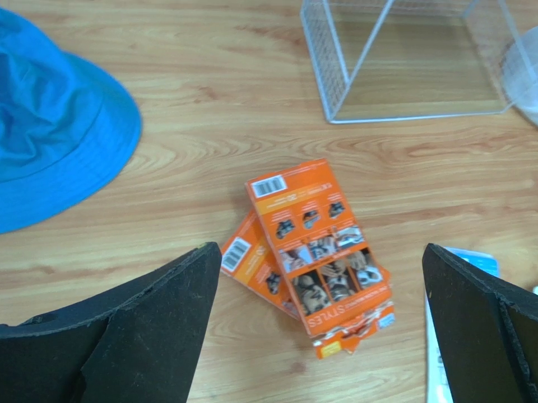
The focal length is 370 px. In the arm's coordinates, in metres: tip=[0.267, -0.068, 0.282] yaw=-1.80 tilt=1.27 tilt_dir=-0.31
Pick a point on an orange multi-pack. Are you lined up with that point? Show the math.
Orange multi-pack: pixel (333, 275)
Where the gripper would land if it went straight down: (258, 313)
Gap right in the picture ≈ 0.070 m
Gap up in the picture ≈ 0.036 m
Picture right, in the arm's axes = (cos(yaw), sin(yaw)) = (cos(-1.80), sin(-1.80)) = (-0.227, -0.974)
Picture up, in the arm's axes = (-sin(yaw), cos(yaw)) = (0.974, -0.227)
Move = gap right × picture right + gap up × picture up = 0.070 × (-0.227, -0.974) + 0.036 × (0.974, -0.227) = (0.019, -0.076) m
Goal = tip + move = (0.267, -0.068) + (0.019, -0.076) = (0.286, -0.144) m
Length of the move = √(0.019² + (-0.076)²) = 0.078 m
Lined up (within 0.02 m)? 0.078 ≥ 0.02, so no
